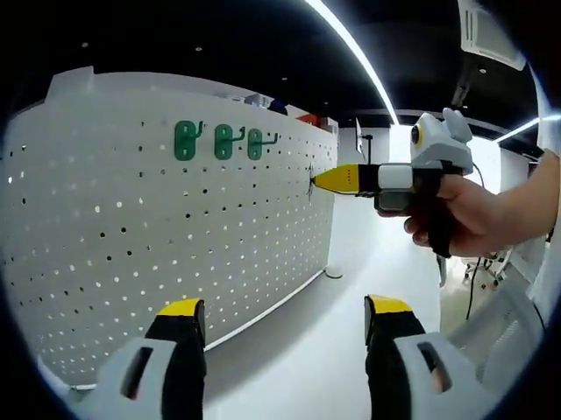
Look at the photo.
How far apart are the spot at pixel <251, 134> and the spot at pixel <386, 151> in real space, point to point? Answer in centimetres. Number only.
557.3
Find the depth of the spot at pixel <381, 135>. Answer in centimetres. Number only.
457.0
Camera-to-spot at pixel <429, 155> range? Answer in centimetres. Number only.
13.7
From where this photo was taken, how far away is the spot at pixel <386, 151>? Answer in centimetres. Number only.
458.5
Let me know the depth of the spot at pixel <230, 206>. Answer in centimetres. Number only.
23.6
